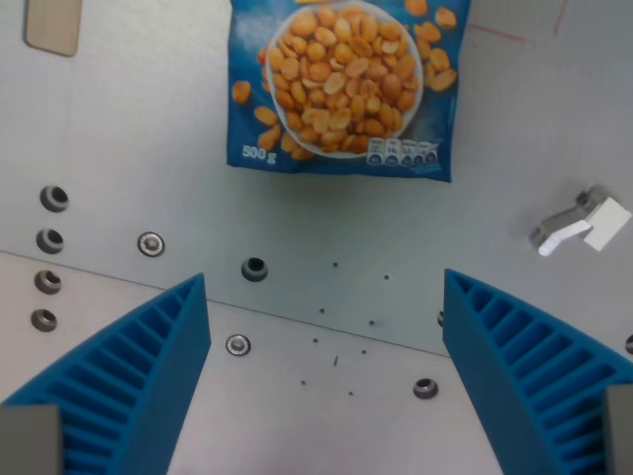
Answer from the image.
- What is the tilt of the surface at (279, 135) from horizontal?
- approximately 13°
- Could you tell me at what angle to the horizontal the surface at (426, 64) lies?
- approximately 16°
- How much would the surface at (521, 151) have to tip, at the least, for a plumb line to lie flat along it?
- approximately 90°
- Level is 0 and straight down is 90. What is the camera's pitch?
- approximately 68°
